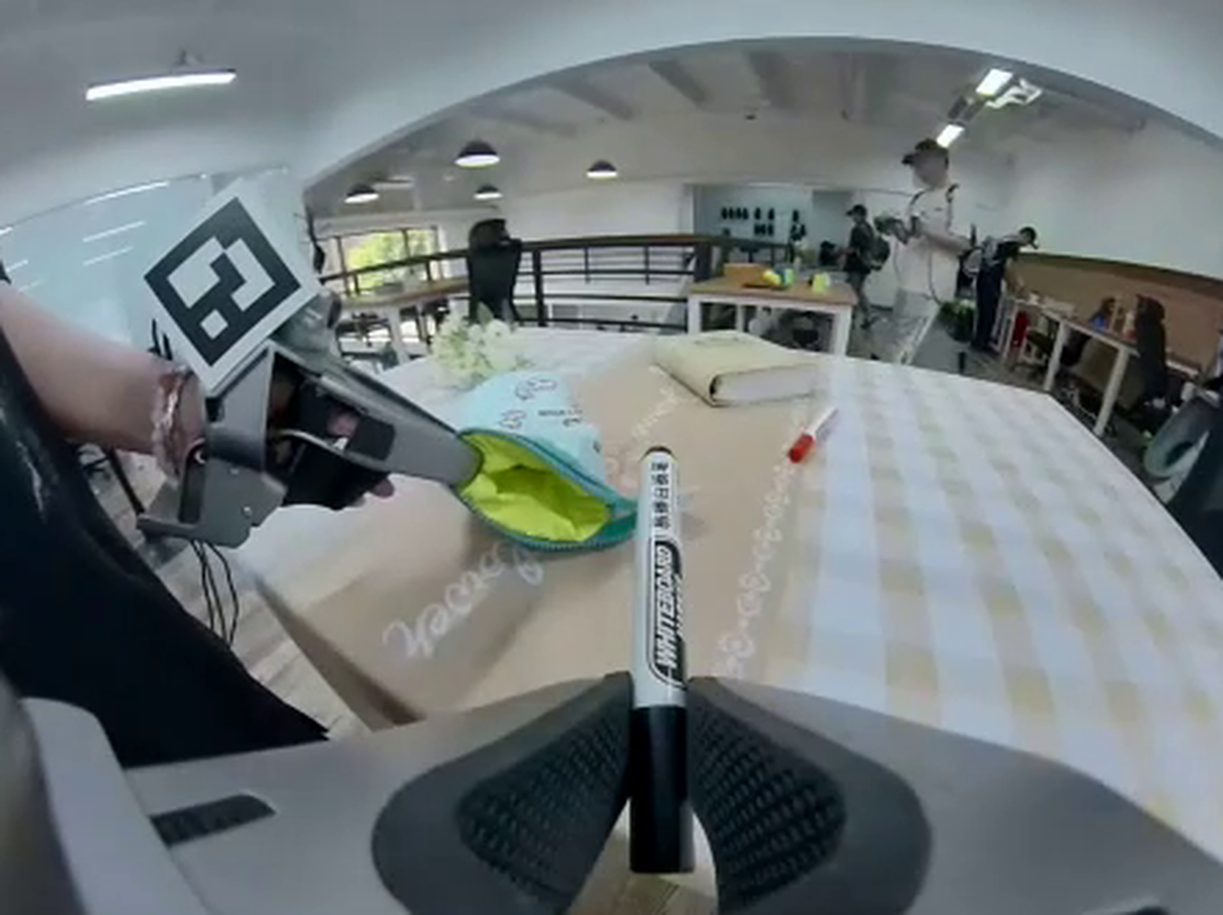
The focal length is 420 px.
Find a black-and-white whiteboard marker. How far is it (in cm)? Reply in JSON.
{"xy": [658, 639], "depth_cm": 11.4}
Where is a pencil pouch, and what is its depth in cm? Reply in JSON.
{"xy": [542, 489], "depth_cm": 26.5}
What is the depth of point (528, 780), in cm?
6.8
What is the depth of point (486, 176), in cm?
431.1
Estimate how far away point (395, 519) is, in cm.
30.9
